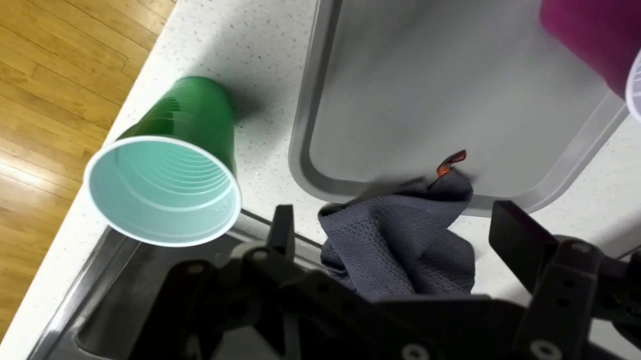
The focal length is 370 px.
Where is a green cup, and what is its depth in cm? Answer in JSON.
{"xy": [163, 186], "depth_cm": 26.8}
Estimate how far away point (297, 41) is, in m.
0.29
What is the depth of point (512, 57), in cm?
30.9
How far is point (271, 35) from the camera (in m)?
0.29
